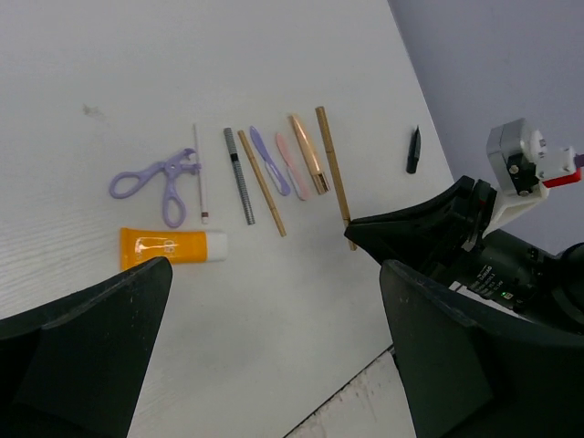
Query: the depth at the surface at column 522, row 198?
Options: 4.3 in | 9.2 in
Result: 9.2 in
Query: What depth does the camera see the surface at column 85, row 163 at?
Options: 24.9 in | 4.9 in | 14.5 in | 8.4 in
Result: 14.5 in
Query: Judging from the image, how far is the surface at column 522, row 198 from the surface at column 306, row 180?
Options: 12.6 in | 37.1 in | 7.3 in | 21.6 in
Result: 12.6 in
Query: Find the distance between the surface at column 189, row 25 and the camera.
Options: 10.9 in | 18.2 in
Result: 18.2 in
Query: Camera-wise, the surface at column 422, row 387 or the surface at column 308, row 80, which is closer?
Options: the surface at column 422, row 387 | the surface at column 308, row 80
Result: the surface at column 422, row 387
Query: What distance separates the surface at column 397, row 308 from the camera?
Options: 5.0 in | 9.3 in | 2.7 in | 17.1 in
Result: 5.0 in
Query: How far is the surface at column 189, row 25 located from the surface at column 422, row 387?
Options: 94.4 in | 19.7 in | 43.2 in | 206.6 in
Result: 19.7 in
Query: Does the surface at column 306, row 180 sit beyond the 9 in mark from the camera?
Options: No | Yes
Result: Yes
